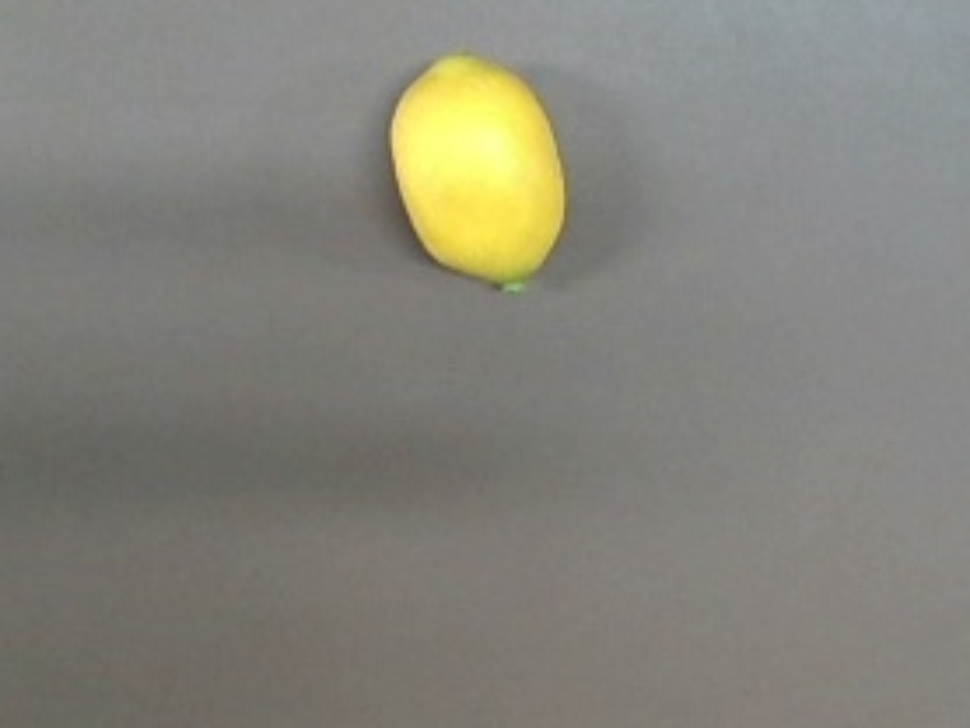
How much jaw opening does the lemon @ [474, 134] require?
I'd put it at 6.0 cm.
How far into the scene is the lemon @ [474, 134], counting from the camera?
49.2 cm.
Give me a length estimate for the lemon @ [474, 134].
close to 8.6 cm
